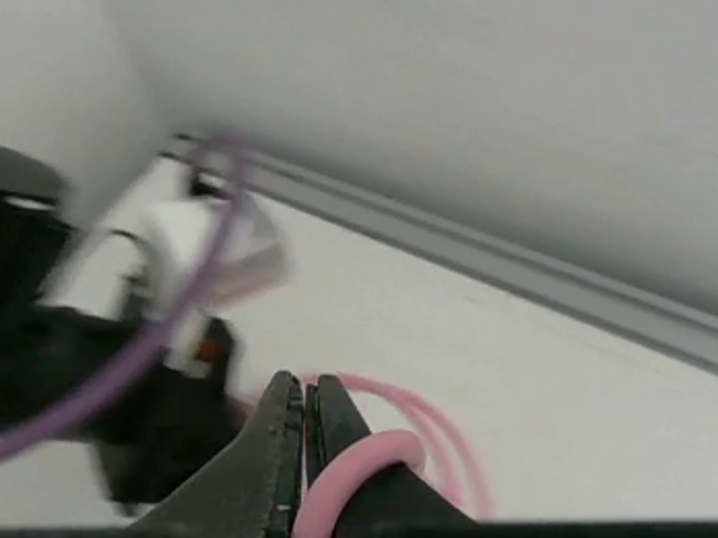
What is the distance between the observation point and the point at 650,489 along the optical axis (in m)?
0.558

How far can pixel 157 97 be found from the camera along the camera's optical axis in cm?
93.4

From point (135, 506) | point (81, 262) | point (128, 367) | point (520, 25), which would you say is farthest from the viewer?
point (81, 262)

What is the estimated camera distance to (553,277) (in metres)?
0.699

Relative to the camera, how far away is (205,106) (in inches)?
34.88

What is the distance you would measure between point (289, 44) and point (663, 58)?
1.082 feet

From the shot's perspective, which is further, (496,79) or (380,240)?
(380,240)

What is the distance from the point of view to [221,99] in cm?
85.4

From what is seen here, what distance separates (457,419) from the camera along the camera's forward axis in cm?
61.4

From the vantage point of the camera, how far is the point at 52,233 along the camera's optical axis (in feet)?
0.989

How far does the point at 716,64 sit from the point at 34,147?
25.88 inches

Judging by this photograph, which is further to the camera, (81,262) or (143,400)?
(81,262)

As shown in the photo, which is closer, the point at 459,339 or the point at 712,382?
the point at 712,382

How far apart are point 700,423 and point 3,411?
1.525 ft

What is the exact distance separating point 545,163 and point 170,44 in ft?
1.370

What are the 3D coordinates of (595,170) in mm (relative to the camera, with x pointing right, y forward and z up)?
(178, 625, 75)

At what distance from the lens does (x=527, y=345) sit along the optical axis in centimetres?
64.0

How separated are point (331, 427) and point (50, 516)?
1.953 feet

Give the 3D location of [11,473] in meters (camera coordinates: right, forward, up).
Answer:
(-0.289, 0.658, -0.170)

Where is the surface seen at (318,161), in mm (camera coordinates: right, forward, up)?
(-42, 837, 111)

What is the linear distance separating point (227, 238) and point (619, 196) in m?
0.399

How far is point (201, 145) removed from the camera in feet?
2.880

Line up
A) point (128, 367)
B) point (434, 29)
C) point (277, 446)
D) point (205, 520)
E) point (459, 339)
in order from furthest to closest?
point (459, 339), point (434, 29), point (128, 367), point (277, 446), point (205, 520)
